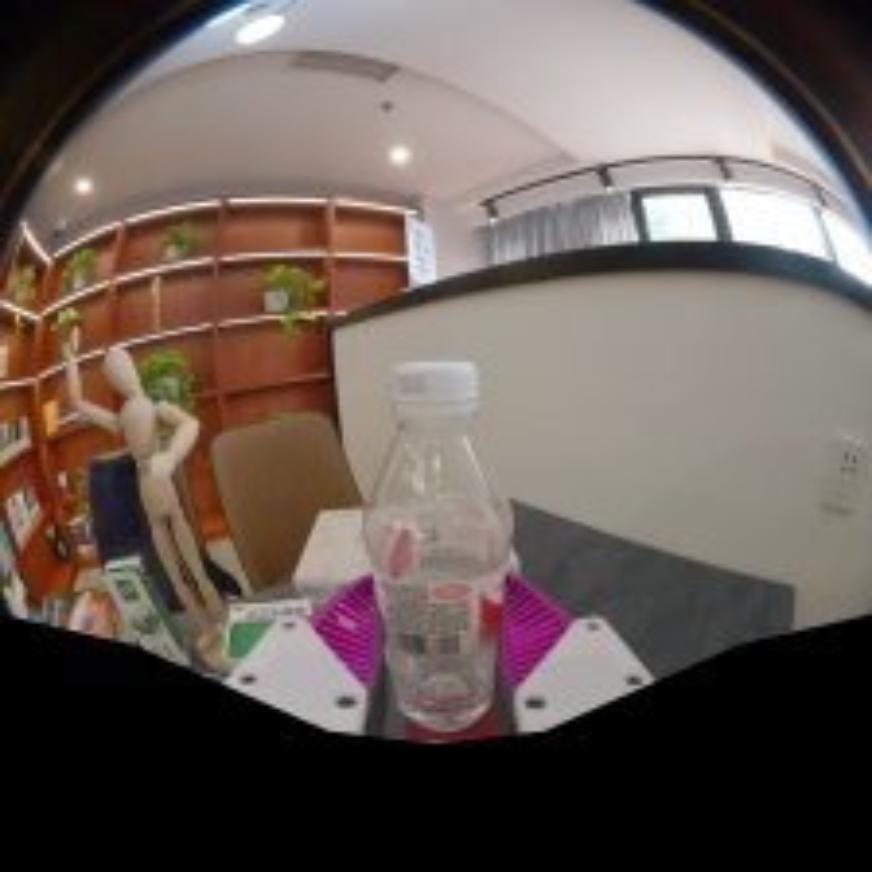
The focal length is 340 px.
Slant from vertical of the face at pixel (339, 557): 88 degrees
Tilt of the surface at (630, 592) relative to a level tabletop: 0 degrees
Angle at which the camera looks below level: 15 degrees
